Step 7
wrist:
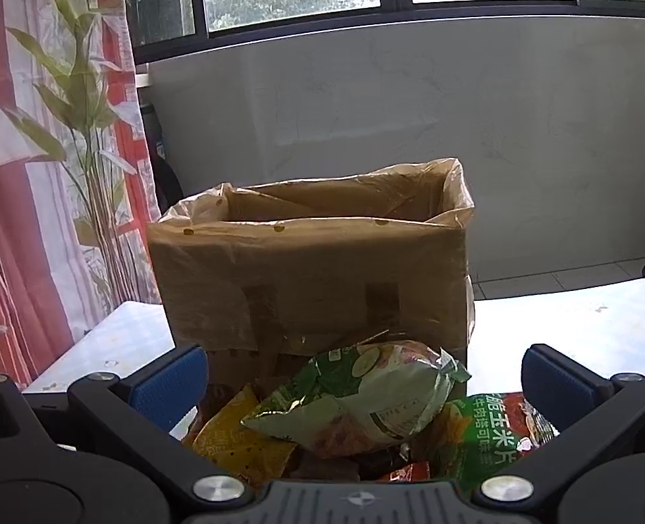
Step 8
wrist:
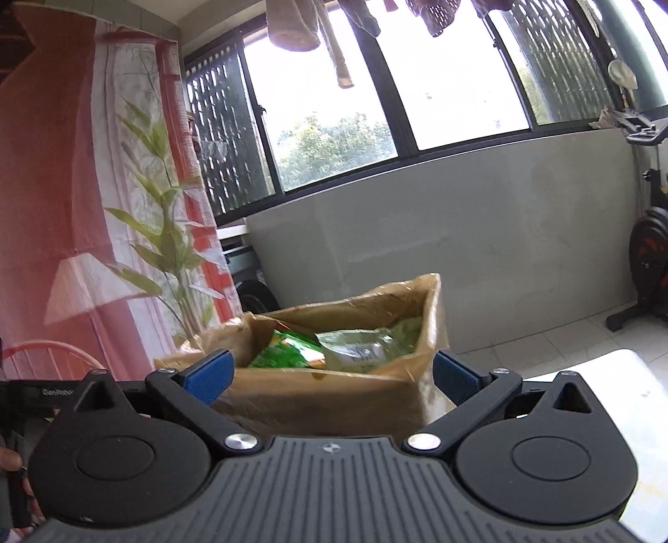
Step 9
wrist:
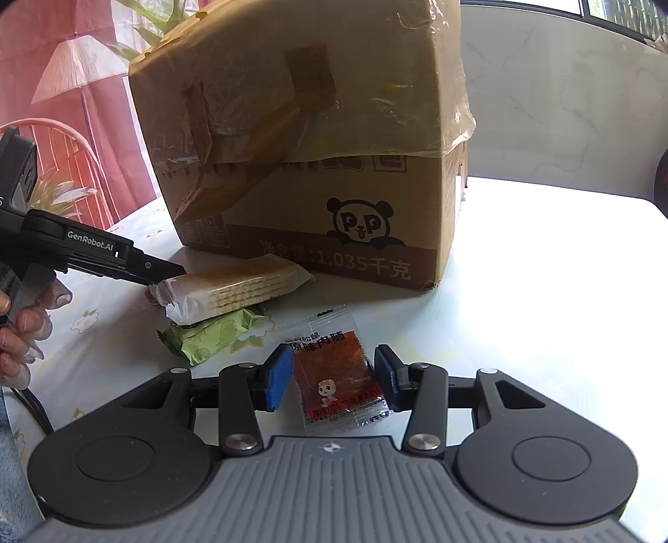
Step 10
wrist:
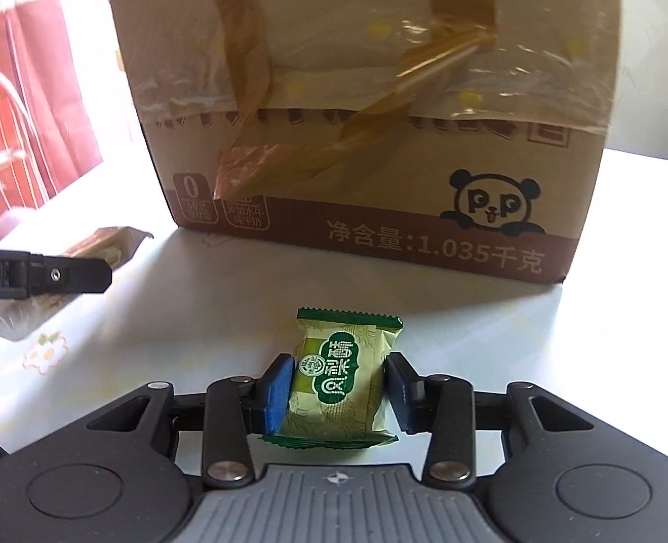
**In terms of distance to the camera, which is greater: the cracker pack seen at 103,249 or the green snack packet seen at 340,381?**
The cracker pack, it's more distant.

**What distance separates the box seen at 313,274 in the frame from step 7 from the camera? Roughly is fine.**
About 0.4 m from the camera.

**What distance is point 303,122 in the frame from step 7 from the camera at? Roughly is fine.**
That's 1.7 m.

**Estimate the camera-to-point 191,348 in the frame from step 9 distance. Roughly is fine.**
I'd say 0.2 m.

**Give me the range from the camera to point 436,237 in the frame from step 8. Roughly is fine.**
Around 1.4 m.

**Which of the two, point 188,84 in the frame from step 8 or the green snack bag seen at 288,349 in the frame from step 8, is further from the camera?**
Probably point 188,84 in the frame from step 8.

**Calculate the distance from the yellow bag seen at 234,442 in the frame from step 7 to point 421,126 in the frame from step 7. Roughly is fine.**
1.5 m or so.

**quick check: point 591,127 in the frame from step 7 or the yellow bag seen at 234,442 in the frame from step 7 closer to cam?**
Going with the yellow bag seen at 234,442 in the frame from step 7.

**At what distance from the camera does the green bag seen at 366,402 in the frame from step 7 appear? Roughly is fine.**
Around 0.3 m.

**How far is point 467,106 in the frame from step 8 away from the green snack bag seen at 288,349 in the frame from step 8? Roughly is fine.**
Close to 1.6 m.

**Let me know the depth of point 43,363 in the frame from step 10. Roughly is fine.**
That's 0.2 m.

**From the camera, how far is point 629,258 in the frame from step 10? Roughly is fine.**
It's 0.2 m away.

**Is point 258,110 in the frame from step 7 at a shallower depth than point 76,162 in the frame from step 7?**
Nope

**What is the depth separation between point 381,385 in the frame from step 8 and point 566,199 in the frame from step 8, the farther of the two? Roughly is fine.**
Roughly 1.0 m farther from the camera.

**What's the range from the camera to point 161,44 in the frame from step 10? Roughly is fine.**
That's 0.2 m.

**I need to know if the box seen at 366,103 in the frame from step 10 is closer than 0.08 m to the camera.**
Nope

